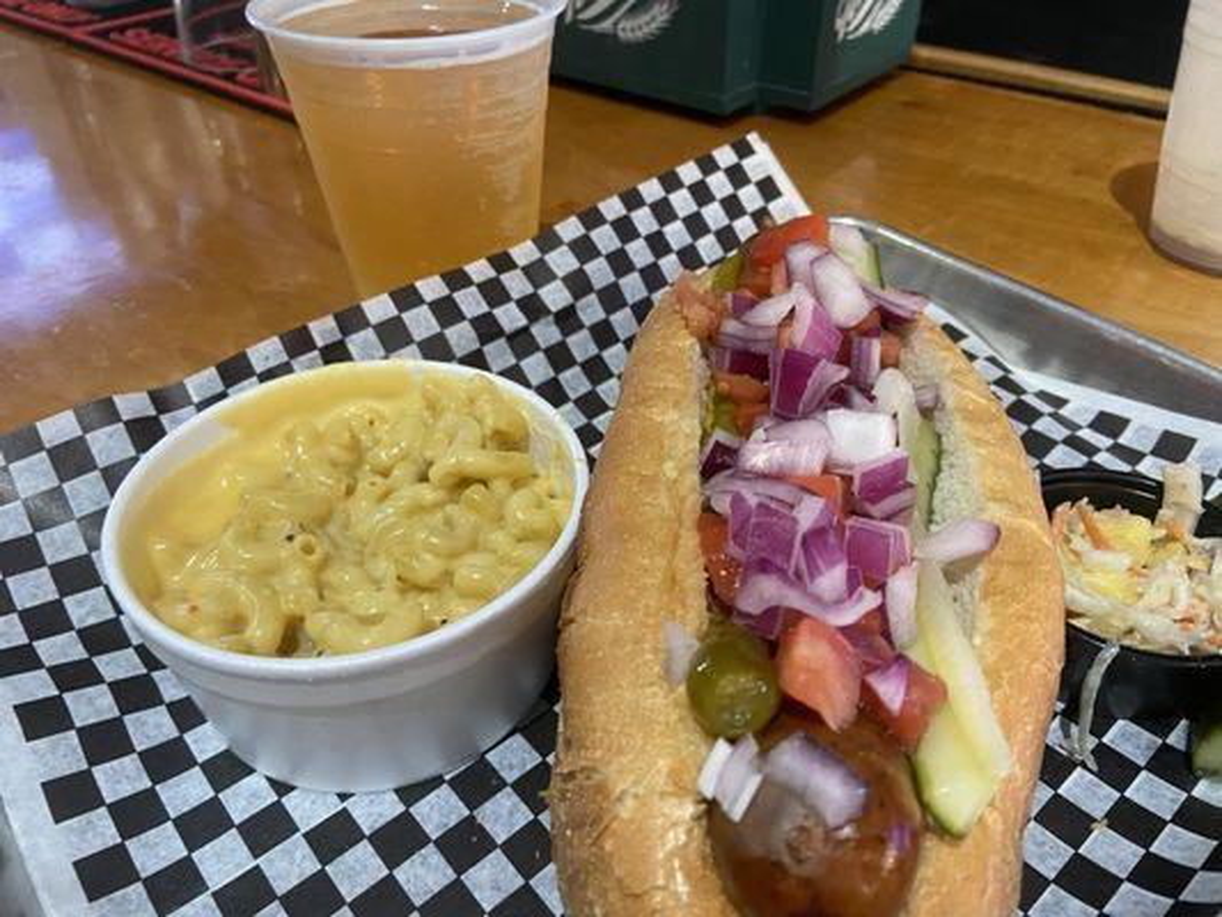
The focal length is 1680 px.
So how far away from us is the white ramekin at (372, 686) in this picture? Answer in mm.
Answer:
341 mm
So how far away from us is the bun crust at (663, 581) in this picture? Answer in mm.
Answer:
345 mm
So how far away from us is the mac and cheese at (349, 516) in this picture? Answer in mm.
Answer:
376 mm
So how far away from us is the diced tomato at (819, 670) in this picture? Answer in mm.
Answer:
304 mm
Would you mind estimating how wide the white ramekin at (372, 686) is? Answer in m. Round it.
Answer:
0.09 m
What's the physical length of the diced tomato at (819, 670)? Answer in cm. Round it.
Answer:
2 cm
